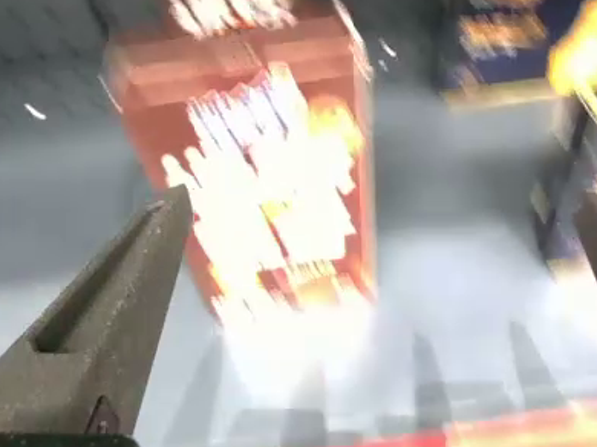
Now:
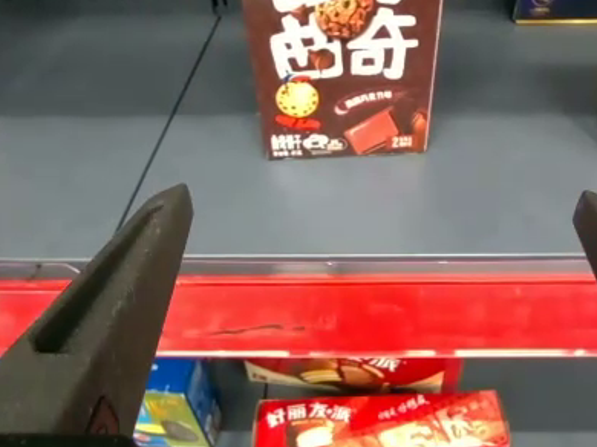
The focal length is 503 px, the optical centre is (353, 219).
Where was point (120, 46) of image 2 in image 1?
[40, 182]
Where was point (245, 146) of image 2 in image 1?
[189, 306]
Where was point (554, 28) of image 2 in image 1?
[481, 104]
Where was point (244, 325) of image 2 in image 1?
out of view
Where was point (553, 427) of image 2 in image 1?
out of view
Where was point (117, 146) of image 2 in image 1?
hidden
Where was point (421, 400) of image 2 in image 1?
out of view
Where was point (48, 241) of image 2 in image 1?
out of view
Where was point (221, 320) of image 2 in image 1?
out of view
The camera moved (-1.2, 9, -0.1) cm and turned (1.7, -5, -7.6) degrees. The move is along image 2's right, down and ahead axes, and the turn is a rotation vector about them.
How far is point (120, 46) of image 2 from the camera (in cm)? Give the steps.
Match in image 1: (40, 182)
Lens distortion: small
With the camera's turn undone = (40, 182) rotated by (-1.7, 5, 7.6) degrees = (105, 162)
Parallax in y = 162 - 46 = 116 px
Pixels from centre = 162 - 219 = -57 px
Depth = (focal length × move down - pixels from centre × move ahead) / parallax = (503 × 9 - (-57) × (-0.1)) / 116 = (4527 - 5.7) / 116 = 4521.3 / 116 = 39.0 cm
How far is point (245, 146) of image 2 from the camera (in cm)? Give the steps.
Match in image 1: (189, 306)
Lens distortion: small
With the camera's turn undone = (189, 306) rotated by (-1.7, 5, 7.6) degrees = (225, 300)
Parallax in y = 300 - 146 = 154 px
Pixels from centre = 300 - 219 = 81 px
Depth = (focal length × move down - pixels from centre × move ahead) / parallax = (503 × 9 - 81 × (-0.1)) / 154 = (4527 - (-8.1)) / 154 = 4535.1 / 154 = 29.4 cm
